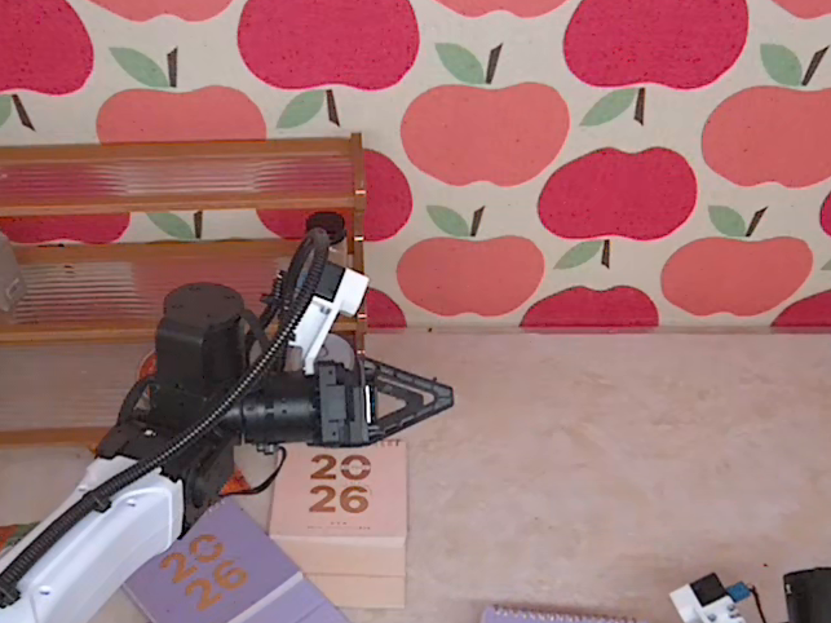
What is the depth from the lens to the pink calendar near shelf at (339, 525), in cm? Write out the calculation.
True size ~ 15.3 cm
Edges: (269, 525), (409, 525)
Size in pixels = 409 - 269 = 140 px
Focal length ~ 950 px
Distance from the camera = focal length * true size / size in pixels = 950 * 15.3 / 140 = 103.8 cm
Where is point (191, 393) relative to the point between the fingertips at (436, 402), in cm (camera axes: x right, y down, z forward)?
-17.9, -0.4, -9.3
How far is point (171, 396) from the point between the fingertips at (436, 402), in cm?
21.3
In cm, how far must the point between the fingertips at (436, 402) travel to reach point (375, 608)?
30.9
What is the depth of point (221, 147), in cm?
103.5
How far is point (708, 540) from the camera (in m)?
1.044
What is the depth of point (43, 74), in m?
0.999
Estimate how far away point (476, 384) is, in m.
1.176
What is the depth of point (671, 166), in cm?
109.2
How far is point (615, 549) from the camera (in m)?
1.034
